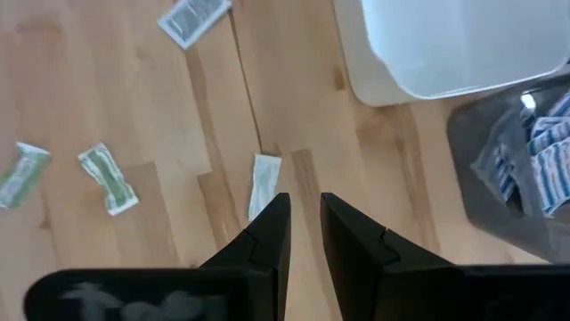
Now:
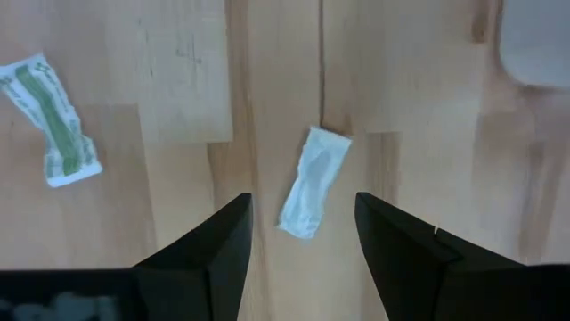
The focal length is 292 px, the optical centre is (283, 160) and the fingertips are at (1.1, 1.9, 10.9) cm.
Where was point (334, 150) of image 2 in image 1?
[272, 165]
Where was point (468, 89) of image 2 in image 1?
[343, 116]
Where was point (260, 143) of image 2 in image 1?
[228, 169]
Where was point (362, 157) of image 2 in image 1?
[291, 166]
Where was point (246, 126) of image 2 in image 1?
[218, 161]
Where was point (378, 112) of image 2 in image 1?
[294, 138]
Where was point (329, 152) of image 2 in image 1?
[269, 167]
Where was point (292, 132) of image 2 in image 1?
[245, 159]
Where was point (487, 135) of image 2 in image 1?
[365, 139]
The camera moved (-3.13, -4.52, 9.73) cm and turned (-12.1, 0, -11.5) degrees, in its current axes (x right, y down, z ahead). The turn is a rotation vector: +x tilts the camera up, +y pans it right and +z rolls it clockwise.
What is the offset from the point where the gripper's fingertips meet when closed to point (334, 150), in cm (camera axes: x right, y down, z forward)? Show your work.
Same point in image 1: (272, 165)
Lens distortion: small
With the camera's turn undone = (272, 165) rotated by (12.1, 0, 11.5) degrees = (277, 101)
Disparity in x = 277 − 334 = -57 px
Pixels from centre = 277 − 283 = -6 px
Depth = (focal length × move right − pixels from centre × move ahead) ÷ disparity = (292 × (-3.13) − (-6) × 9.73) ÷ (-57) = (-913.96 − (-58.38)) ÷ (-57) = -855.58 ÷ (-57) = 15.0 cm
Right of the camera = (x − centre x) × depth ÷ focal length = (334 − 283) × 15.0 ÷ 292 = 2.6 cm
Down from the camera = (y − centre y) × depth ÷ focal length = (150 − 160) × 15.0 ÷ 292 = -0.5 cm
From the fingertips = (right, down, depth) − fingertips = (2.6, -0.5, 15.0) − (1.1, 1.9, 10.9) = (1.5, -2.4, 4.1) cm
Between the fingers? no
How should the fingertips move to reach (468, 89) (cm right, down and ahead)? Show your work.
Same point in image 1: (343, 116)
Lens distortion: small
With the camera's turn undone = (343, 116) rotated by (12.1, 0, 11.5) degrees = (360, 64)
Disparity in x = 360 − 468 = -108 px
Pixels from centre = 360 − 283 = 77 px
Depth = (focal length × move right − pixels from centre × move ahead) ÷ disparity = (292 × (-3.13) − 77 × 9.73) ÷ (-108) = (-913.96 − 749.21) ÷ (-108) = -1663.17 ÷ (-108) = 15.4 cm
Right of the camera ≈ 9.9 cm
Down from the camera ≈ -3.8 cm
From the fingertips = (right, down, depth) − fingertips = (9.9, -3.8, 15.4) − (1.1, 1.9, 10.9) = (8.8, -5.7, 4.5) cm
Between the fingers? no
